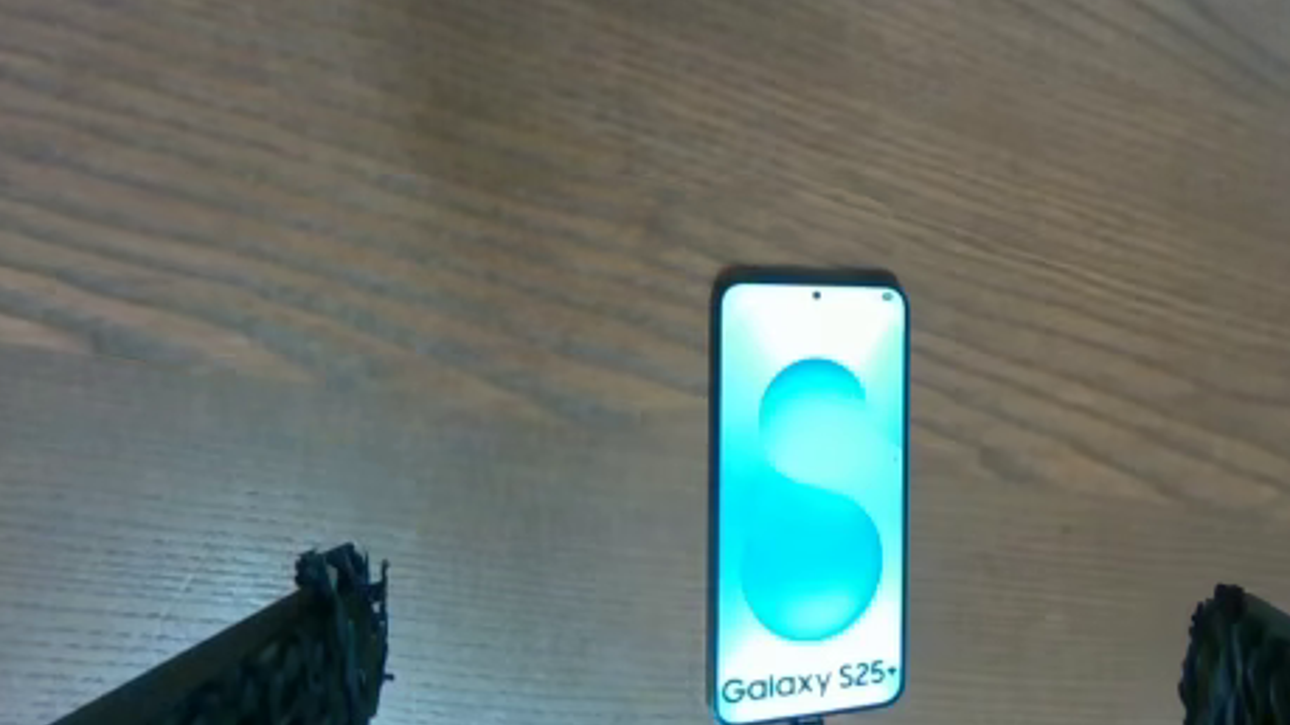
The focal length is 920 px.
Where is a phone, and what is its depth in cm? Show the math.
Location: (810, 324)
Edge pixels: (807, 715), (810, 271)
Apparent span = √((810 − 807)² + (715 − 271)²) = 444 px
Real span ≈ 16.1 cm
Depth = focal length × real span ÷ apparent span = 920 × 16.1 ÷ 444 = 33.4 cm
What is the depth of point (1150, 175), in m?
0.403
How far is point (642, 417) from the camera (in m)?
0.317
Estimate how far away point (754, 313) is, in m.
0.325
